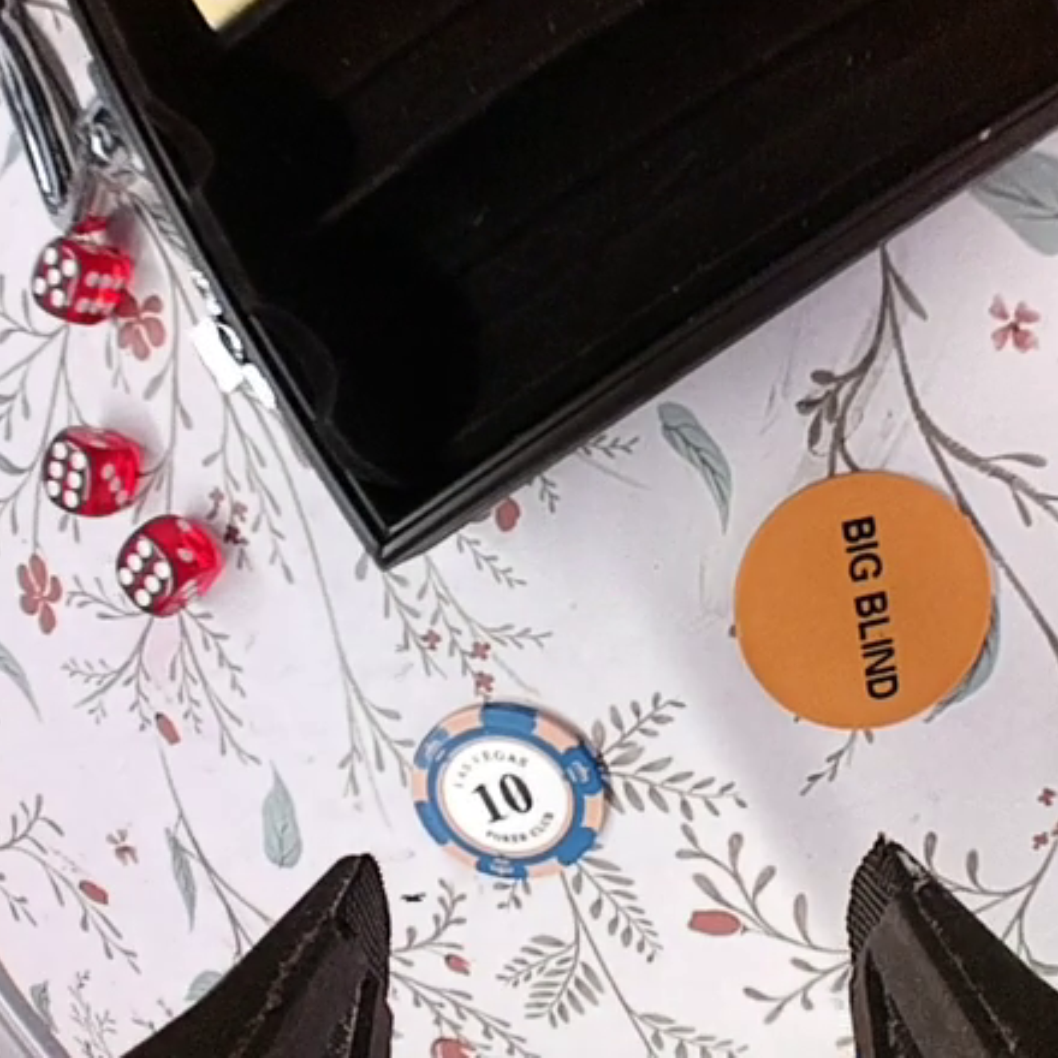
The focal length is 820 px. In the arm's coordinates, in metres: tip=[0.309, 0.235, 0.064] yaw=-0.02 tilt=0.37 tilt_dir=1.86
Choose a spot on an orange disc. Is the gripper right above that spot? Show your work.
Orange disc: pixel (864, 602)
Where the gripper would land: (655, 720)
Offset right in the picture ≈ 0.038 m
Offset up in the picture ≈ 0.024 m
Picture right, in the arm's axes = (cos(yaw), sin(yaw)) = (cos(-0.02), sin(-0.02)) = (1.000, -0.020)
Picture up, in the arm's axes = (-sin(yaw), cos(yaw)) = (0.020, 1.000)
Move = offset right × picture right + offset up × picture up = 0.038 × (1.000, -0.020) + 0.024 × (0.020, 1.000) = (0.038, 0.023) m
Goal = tip + move = (0.309, 0.235) + (0.038, 0.023) = (0.347, 0.258) m
Distance to move = √(0.038² + 0.023²) = 0.044 m
Lined up (within 0.02 m)? 0.044 ≥ 0.02, so no
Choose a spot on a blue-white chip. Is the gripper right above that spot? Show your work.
Blue-white chip: pixel (513, 792)
Where the gripper would land: (655, 720)
Offset right in the picture ≈ -0.029 m
Offset up in the picture ≈ -0.016 m
Picture right, in the arm's axes = (cos(yaw), sin(yaw)) = (cos(-0.02), sin(-0.02)) = (1.000, -0.020)
Picture up, in the arm's axes = (-sin(yaw), cos(yaw)) = (0.020, 1.000)
Move = offset right × picture right + offset up × picture up = -0.029 × (1.000, -0.020) + (-0.016) × (0.020, 1.000) = (-0.029, -0.015) m
Goal = tip + move = (0.309, 0.235) + (-0.029, -0.015) = (0.280, 0.220) m
Distance to move = √((-0.029)² + (-0.015)²) = 0.033 m
Lined up (within 0.02 m)? 0.033 ≥ 0.02, so no
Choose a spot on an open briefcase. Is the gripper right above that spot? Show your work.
Open briefcase: pixel (631, 397)
Where the gripper would land: (655, 720)
Offset right in the picture ≈ 0.000 m
Offset up in the picture ≈ 0.061 m
Picture right, in the arm's axes = (cos(yaw), sin(yaw)) = (cos(-0.02), sin(-0.02)) = (1.000, -0.020)
Picture up, in the arm's axes = (-sin(yaw), cos(yaw)) = (0.020, 1.000)
Move = offset right × picture right + offset up × picture up = 0.000 × (1.000, -0.020) + 0.061 × (0.020, 1.000) = (0.001, 0.061) m
Goal = tip + move = (0.309, 0.235) + (0.001, 0.061) = (0.310, 0.296) m
Distance to move = √(0.001² + 0.061²) = 0.061 m
Lined up (within 0.02 m)? 0.061 ≥ 0.02, so no
